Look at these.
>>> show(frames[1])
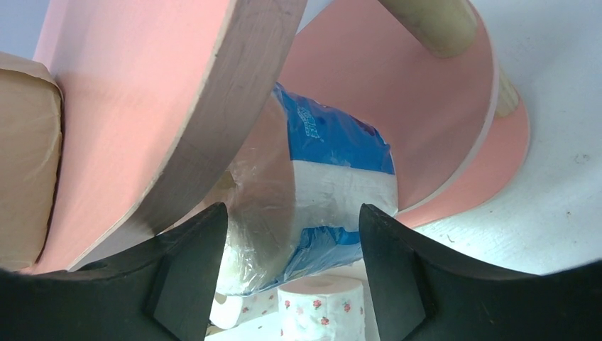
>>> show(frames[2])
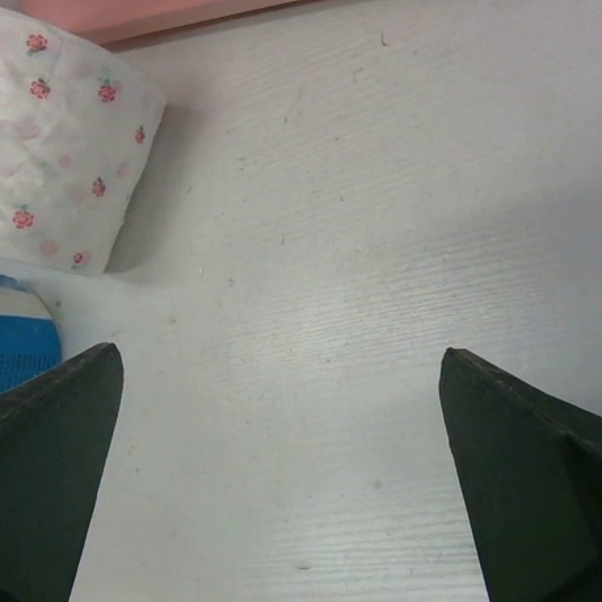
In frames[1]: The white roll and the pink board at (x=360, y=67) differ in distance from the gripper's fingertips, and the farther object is the white roll.
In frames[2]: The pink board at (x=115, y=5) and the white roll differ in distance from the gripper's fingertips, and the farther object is the pink board.
